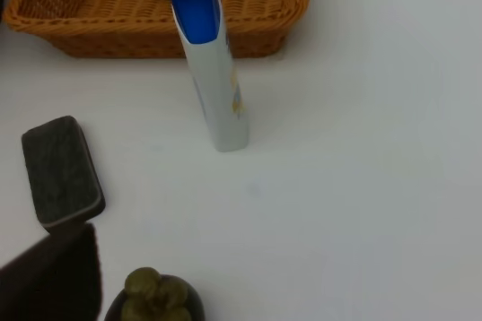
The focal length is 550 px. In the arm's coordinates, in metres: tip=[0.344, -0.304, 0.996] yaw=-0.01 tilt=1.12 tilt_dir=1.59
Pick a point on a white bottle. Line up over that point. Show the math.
White bottle: pixel (196, 3)
Going straight down, the gripper lands: below the image
Error right in the image ~ -0.062 m
Error up in the image ~ 0.230 m
Image right, in the arm's axes = (cos(yaw), sin(yaw)) = (cos(-0.01), sin(-0.01)) = (1.000, -0.010)
Image up, in the arm's axes = (-sin(yaw), cos(yaw)) = (0.010, 1.000)
Move = error right * image right + error up * image up = -0.062 * (1.000, -0.010) + 0.230 * (0.010, 1.000) = (-0.060, 0.231) m
New position = tip + move = (0.344, -0.304) + (-0.060, 0.231) = (0.284, -0.073) m
Distance to move = sqrt((-0.060)**2 + 0.231**2) = 0.239 m
Already lined up (within 0.02 m)? 0.239 >= 0.02, so no
